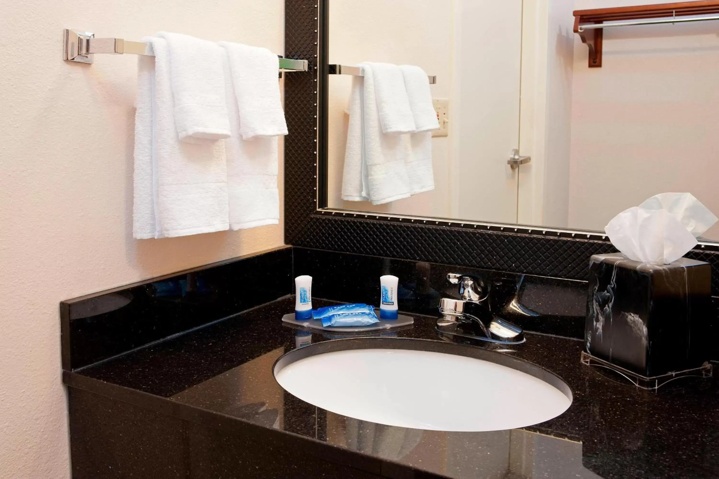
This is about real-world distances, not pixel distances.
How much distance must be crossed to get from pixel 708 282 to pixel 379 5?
2.79 ft

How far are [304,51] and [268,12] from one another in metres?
0.11

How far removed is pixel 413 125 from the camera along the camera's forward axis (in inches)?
55.3

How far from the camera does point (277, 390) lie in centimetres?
102

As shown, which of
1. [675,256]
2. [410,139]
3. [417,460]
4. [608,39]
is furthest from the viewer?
[410,139]

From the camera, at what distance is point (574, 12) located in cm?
122

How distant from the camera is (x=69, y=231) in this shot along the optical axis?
1.06m

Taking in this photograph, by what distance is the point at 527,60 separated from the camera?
1.27 metres

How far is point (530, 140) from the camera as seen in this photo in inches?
50.4

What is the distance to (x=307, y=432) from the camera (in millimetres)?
877

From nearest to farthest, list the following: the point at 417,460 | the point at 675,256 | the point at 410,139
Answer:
the point at 417,460
the point at 675,256
the point at 410,139

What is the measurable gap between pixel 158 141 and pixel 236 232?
0.36m

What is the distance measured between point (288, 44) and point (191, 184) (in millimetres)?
527

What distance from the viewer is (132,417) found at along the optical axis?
1.03 m

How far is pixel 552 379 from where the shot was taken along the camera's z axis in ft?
3.55

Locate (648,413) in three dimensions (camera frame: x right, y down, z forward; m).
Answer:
(0.40, 0.24, 0.93)

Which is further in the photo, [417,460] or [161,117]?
[161,117]

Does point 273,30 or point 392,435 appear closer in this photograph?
point 392,435

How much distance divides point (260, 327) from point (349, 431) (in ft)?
1.62

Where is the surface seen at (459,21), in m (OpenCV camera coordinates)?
(0.20, -0.43, 1.34)

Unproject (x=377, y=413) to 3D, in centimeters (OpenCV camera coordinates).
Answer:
(3, 31, 119)

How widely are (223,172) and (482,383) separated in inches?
23.0

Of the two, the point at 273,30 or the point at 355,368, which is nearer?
the point at 355,368
